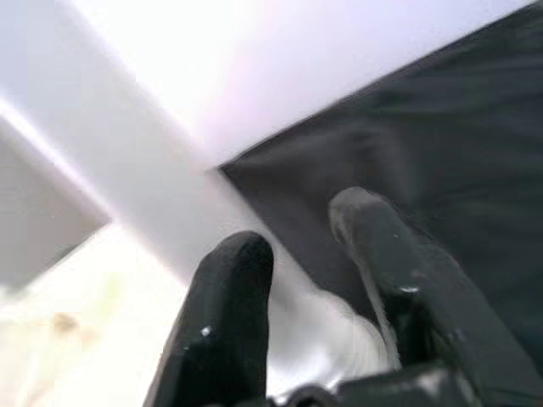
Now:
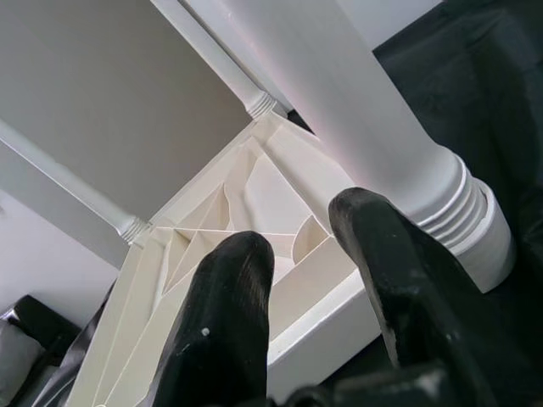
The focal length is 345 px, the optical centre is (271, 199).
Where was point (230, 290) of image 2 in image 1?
on the gripper
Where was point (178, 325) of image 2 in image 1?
on the gripper
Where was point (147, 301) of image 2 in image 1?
out of view
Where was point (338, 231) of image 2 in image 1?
on the gripper
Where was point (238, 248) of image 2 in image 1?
on the gripper
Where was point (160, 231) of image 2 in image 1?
out of view
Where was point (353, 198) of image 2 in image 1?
on the gripper
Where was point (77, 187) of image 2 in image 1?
out of view
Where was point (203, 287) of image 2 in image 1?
on the gripper
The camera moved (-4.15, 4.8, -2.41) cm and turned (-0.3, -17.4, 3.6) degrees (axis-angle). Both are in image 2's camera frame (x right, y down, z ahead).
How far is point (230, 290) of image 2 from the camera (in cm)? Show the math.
Match in image 1: it moves with the camera, so can't triangulate
Depth by eye ≈ 6.9 cm
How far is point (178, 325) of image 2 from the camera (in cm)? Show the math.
Match in image 1: it moves with the camera, so can't triangulate
Depth by eye ≈ 6.8 cm
